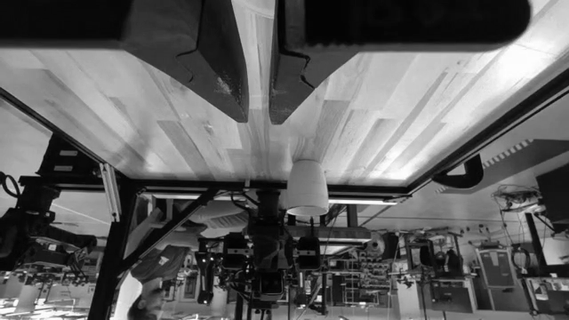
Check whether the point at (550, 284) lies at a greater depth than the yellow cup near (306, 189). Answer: Yep
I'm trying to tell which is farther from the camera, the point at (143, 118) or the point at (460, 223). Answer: The point at (460, 223)
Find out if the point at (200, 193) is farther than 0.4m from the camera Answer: Yep
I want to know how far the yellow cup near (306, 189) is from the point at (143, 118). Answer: 0.333m
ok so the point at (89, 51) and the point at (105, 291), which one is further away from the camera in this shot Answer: The point at (105, 291)
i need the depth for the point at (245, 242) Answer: 0.571m
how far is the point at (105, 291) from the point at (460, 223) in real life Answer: 5.794m
